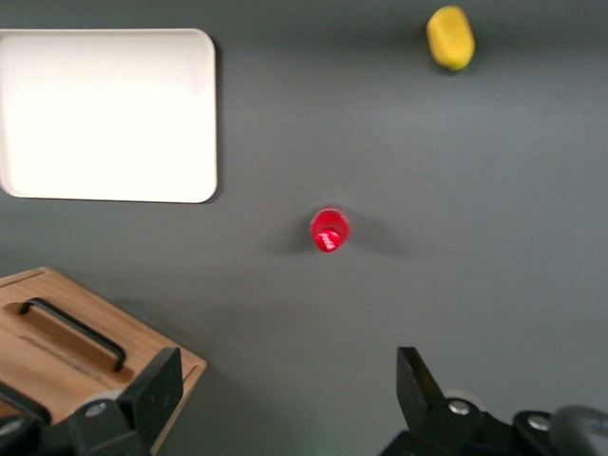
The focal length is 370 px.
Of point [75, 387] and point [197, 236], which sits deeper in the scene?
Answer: point [197, 236]
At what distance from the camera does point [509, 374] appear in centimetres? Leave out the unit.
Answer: 62.8
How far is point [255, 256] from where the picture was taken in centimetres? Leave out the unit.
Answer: 62.6
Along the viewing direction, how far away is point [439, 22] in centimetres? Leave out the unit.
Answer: 51.3
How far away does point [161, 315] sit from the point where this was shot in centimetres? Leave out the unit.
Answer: 65.7
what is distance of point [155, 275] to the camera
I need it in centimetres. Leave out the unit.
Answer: 64.5
